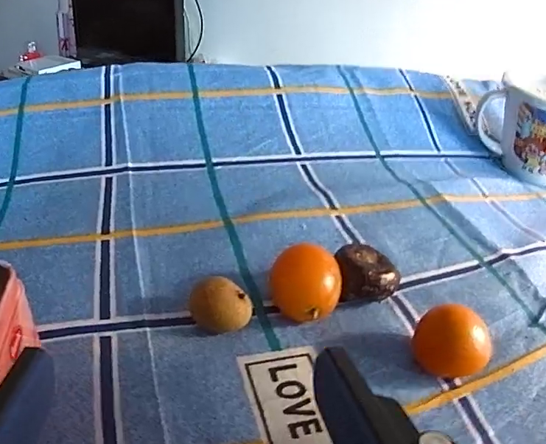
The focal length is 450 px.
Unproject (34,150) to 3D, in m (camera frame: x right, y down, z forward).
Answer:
(-0.189, -0.059, 0.321)

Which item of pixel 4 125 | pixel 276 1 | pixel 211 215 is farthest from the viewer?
pixel 276 1

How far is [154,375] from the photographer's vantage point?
0.592 feet

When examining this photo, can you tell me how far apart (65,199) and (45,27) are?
2787mm

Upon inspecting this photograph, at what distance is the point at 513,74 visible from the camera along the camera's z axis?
406mm

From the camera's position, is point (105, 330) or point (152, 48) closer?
point (105, 330)

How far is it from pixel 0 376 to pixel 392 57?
1.327 m

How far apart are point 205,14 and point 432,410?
169.0 cm

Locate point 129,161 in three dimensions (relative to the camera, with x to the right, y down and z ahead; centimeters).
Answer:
(-11.0, -4.7, 33.3)

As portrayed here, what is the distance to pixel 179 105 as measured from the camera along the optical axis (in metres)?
0.376

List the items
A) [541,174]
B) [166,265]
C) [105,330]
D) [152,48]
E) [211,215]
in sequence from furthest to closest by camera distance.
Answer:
[152,48], [541,174], [211,215], [166,265], [105,330]

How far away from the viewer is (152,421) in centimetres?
16.1

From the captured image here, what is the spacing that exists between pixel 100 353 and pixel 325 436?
106 mm

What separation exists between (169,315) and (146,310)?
0.040ft

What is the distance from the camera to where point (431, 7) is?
1.114 meters

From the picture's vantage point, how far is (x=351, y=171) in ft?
1.227

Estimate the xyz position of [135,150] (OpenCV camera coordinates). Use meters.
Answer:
(-0.108, -0.058, 0.342)

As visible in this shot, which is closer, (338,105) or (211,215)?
(211,215)

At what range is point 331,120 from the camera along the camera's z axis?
0.409 m

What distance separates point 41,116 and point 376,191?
0.926ft

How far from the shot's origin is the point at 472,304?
0.786 feet

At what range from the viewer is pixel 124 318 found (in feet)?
0.678

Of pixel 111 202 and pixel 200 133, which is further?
pixel 200 133
